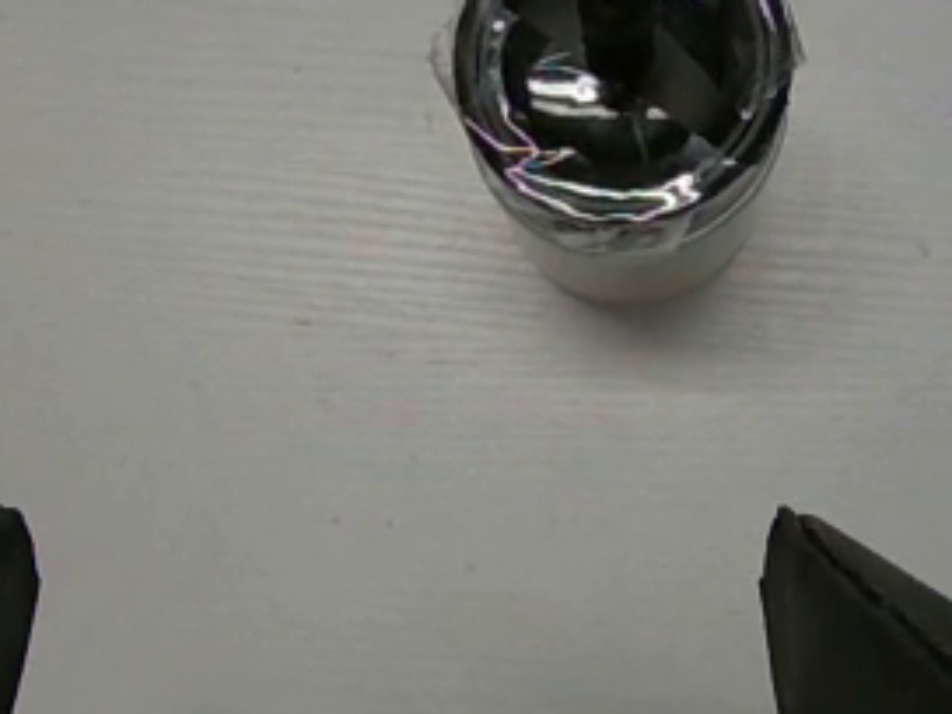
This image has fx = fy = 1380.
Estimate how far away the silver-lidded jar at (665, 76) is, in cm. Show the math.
True size ≈ 6.1 cm
Opposite edges: (480, 169), (790, 14)
Size in the image = √((790 − 480)² + (169 − 14)²) = 347 px
Distance = focal length × true size ÷ size in the image = 1380 × 6.1 ÷ 347 = 24.3 cm
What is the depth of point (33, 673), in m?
0.367
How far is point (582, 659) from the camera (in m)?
0.346
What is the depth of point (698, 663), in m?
0.342
